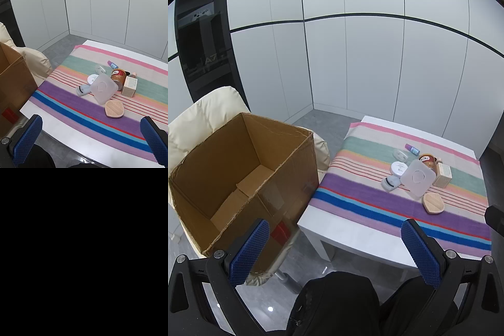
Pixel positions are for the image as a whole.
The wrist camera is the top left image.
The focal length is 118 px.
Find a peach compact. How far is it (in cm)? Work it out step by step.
Pixel: (114, 108)
Endpoints: (104, 109), (124, 109)
Size in pixels = 124 - 104 = 20 px
Actual size ≈ 6.3 cm
Distance from the camera = focal length × actual size / size in pixels = 118 × 6.3 / 20 = 37.2 cm
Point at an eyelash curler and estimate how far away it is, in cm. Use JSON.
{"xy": [83, 90], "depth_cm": 42.2}
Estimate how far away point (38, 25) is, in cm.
121.0
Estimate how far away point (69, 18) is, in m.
1.51
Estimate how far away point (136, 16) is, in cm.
97.8
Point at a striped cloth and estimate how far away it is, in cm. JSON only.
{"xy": [70, 103], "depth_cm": 40.6}
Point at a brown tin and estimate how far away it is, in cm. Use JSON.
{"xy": [117, 75], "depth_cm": 40.9}
